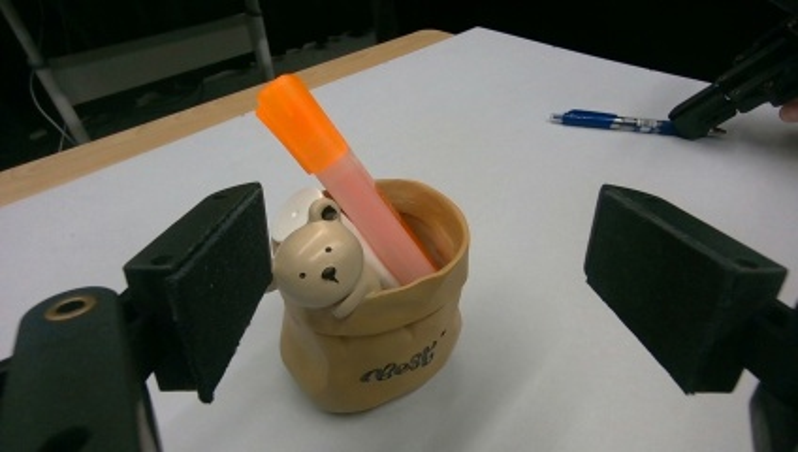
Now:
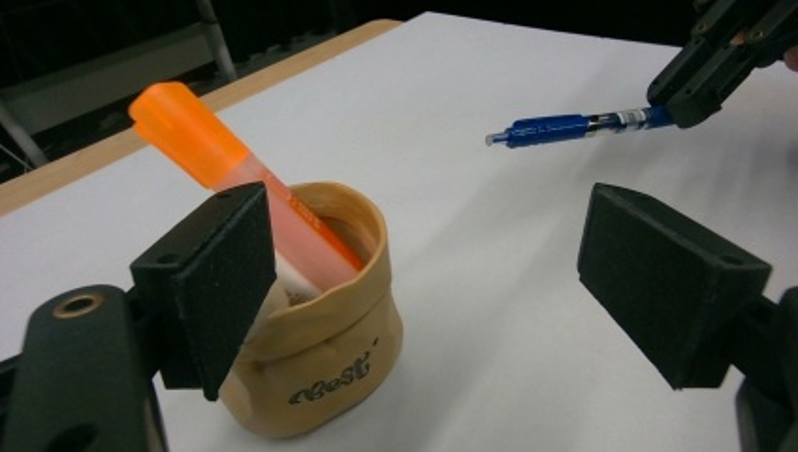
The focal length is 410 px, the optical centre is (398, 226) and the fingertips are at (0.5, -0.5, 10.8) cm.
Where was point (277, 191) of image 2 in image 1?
[370, 184]
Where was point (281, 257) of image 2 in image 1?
[368, 246]
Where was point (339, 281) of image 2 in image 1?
[423, 272]
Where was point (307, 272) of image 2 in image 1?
[388, 262]
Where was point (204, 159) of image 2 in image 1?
[313, 147]
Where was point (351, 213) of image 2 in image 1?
[428, 211]
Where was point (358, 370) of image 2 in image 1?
[424, 357]
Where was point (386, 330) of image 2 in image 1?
[452, 324]
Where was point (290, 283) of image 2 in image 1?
[376, 270]
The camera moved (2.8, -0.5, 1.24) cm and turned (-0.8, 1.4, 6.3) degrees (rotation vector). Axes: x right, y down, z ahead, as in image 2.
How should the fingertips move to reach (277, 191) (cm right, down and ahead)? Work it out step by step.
Match in image 1: (370, 184)
Lens distortion: small
With the camera's turn undone = (370, 184) rotated by (0.8, -1.4, -6.3) degrees = (355, 182)
Disparity in x = 355 - 277 = 78 px
Pixels from centre = 355 - 398 = -43 px
Depth = (focal length * move right - pixels from centre * move ahead) / disparity = (410 * 2.8 - (-43) * 1.24) / 78 = (1148 - (-53.32)) / 78 = 1201.32 / 78 = 15.4 cm
Right of the camera = (x - centre x) * depth / focal length = (277 - 398) * 15.4 / 410 = -4.5 cm
Down from the camera = (y - centre y) * depth / focal length = (191 - 226) * 15.4 / 410 = -1.3 cm
Offset = (right, down, depth) - fingertips = (-4.5, -1.3, 15.4) - (0.5, -0.5, 10.8) = (-5.0, -0.8, 4.6) cm
Between the fingers? no
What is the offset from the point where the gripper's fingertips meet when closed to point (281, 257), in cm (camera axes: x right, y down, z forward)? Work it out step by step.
Match in image 1: (368, 246)
Lens distortion: small
With the camera's turn undone = (368, 246) rotated by (0.8, -1.4, -6.3) degrees = (360, 244)
Disparity in x = 360 - 281 = 79 px
Pixels from centre = 360 - 398 = -38 px
Depth = (focal length * move right - pixels from centre * move ahead) / disparity = (410 * 2.8 - (-38) * 1.24) / 79 = (1148 - (-47.12)) / 79 = 1195.12 / 79 = 15.1 cm
Right of the camera = (x - centre x) * depth / focal length = (281 - 398) * 15.1 / 410 = -4.3 cm
Down from the camera = (y - centre y) * depth / focal length = (257 - 226) * 15.1 / 410 = 1.1 cm
Offset = (right, down, depth) - fingertips = (-4.3, 1.1, 15.1) - (0.5, -0.5, 10.8) = (-4.8, 1.6, 4.3) cm
Between the fingers? no
